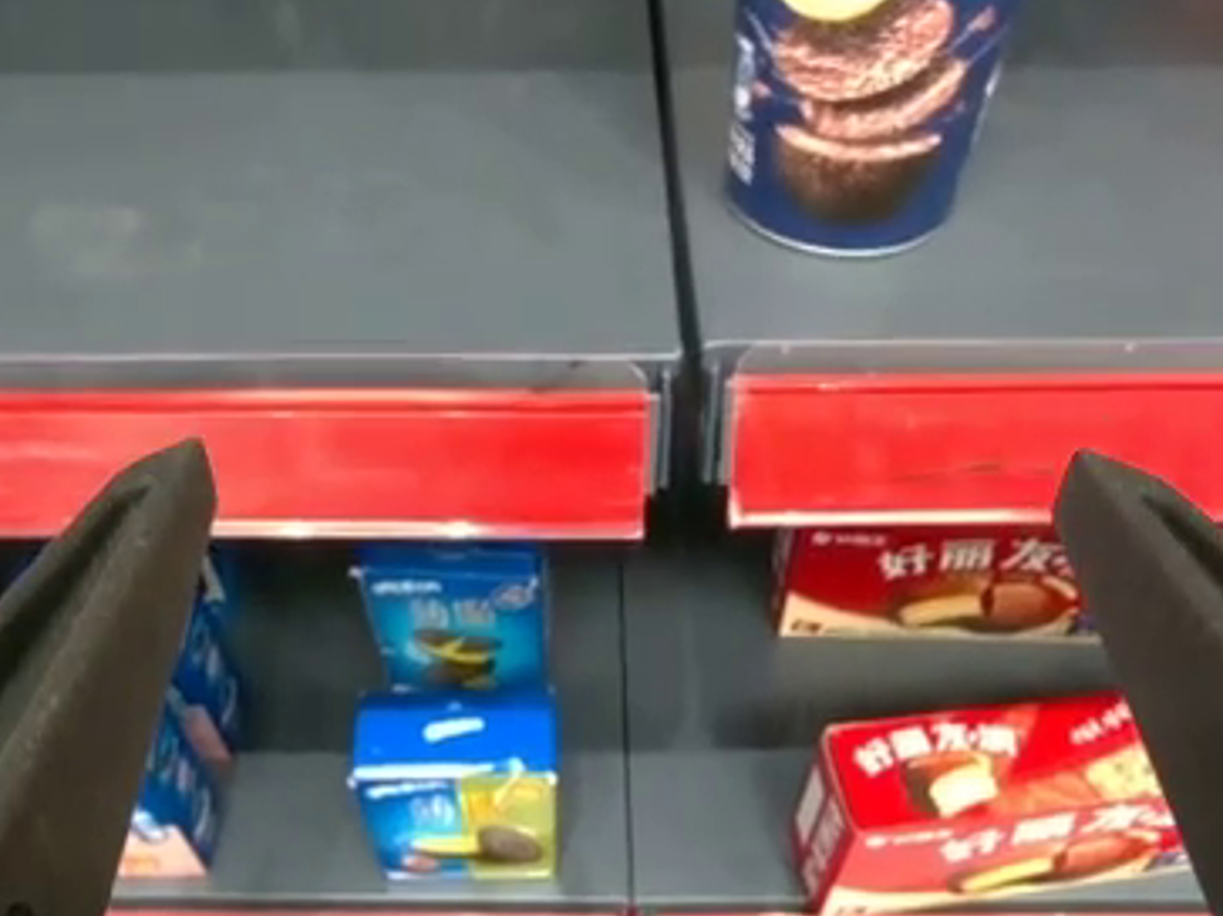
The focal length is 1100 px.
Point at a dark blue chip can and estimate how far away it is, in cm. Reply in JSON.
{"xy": [860, 79], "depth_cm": 26.1}
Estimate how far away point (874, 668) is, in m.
0.704
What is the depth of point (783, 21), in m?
0.259
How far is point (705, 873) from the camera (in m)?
0.626
